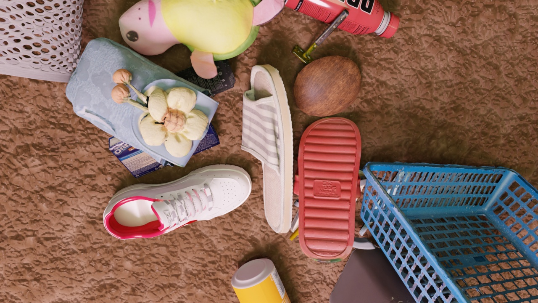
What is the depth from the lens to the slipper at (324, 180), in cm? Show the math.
Opposite edges: (329, 117), (327, 261)
True size parallel to the image plane ≈ 22.3 cm
Size in the image = √((329 - 327)² + (261 - 117)²) = 144 px
Focal length ≈ 390 px
Depth = focal length · true size / size in the image = 390 · 22.3 / 144 = 60.4 cm
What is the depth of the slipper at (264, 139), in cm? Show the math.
Opposite edges: (271, 65), (271, 228)
True size parallel to the image plane ≈ 25.5 cm
Size in the image = 228 - 65 = 163 px
Depth = focal length · true size / size in the image = 390 · 25.5 / 163 = 61.0 cm
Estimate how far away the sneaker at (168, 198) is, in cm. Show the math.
Opposite edges: (103, 221), (251, 183)
True size parallel to the image plane ≈ 24.0 cm
Size in the image = √((251 - 103)² + (221 - 183)²) = 153 px
Depth = focal length · true size / size in the image = 390 · 24.0 / 153 = 61.2 cm
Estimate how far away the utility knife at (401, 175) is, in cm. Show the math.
Opposite edges: (404, 173), (358, 232)
True size parallel to the image plane ≈ 13.4 cm
Size in the image = √((404 - 358)² + (232 - 173)²) = 75 px
Depth = focal length · true size / size in the image = 390 · 13.4 / 75 = 69.7 cm
